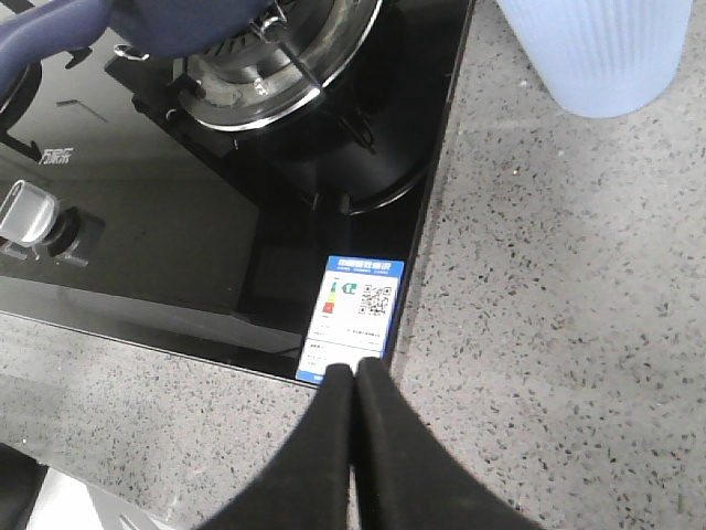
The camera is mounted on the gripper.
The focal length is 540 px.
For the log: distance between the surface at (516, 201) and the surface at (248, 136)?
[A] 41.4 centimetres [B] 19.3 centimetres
B
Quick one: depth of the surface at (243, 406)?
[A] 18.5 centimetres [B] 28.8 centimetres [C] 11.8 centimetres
B
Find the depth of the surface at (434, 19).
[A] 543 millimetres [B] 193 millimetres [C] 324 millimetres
C
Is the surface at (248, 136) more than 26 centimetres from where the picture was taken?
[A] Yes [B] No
A
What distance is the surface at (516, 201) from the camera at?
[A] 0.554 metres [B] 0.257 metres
B
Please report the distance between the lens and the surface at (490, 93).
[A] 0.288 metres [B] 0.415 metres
A
